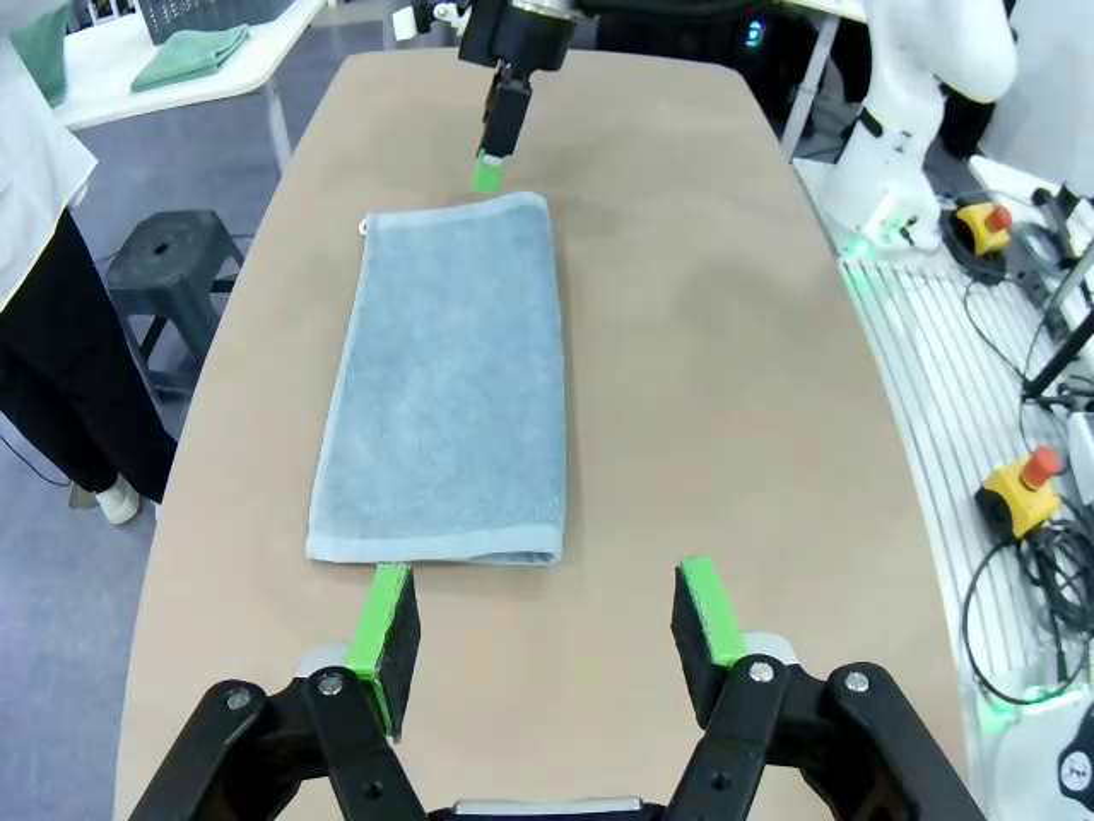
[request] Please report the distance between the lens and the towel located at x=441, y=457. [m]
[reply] Roughly 0.440 meters
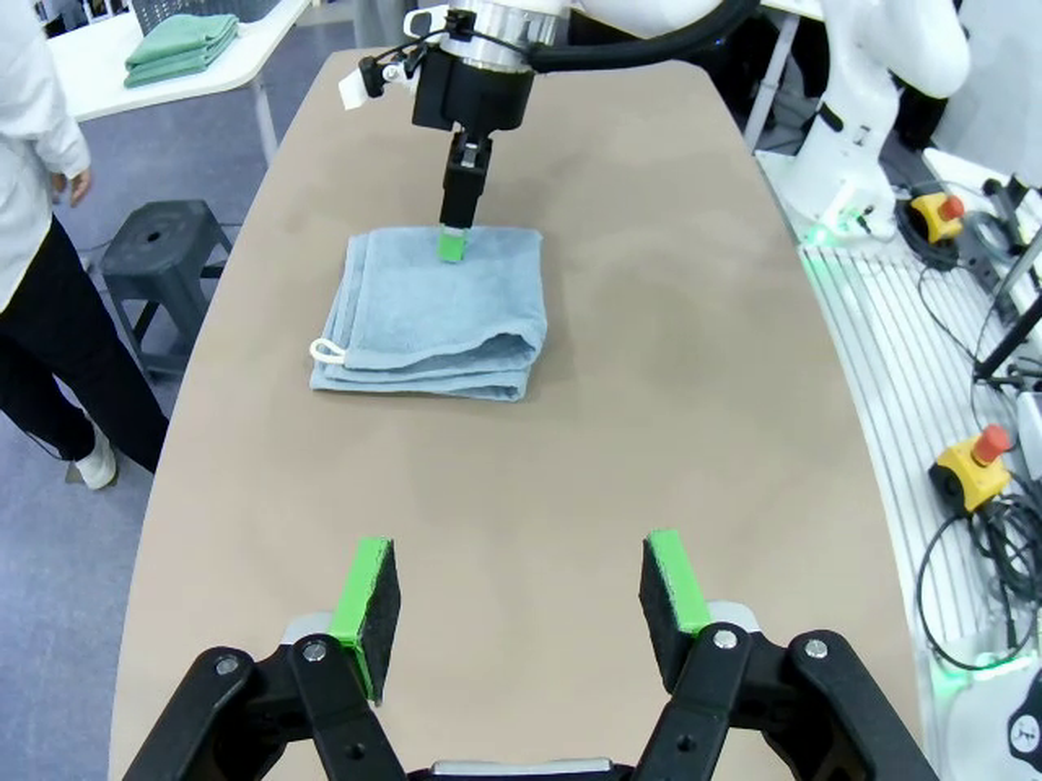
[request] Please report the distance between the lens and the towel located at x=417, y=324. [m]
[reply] Roughly 0.496 meters
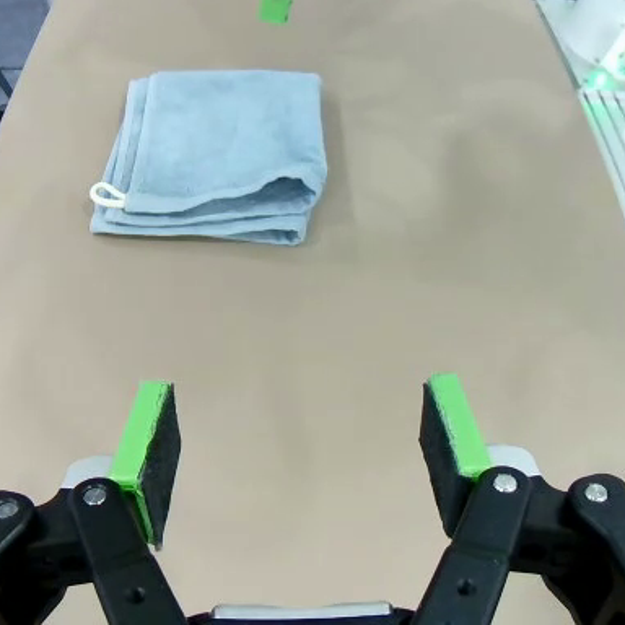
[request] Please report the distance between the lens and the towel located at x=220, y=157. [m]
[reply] Roughly 0.505 meters
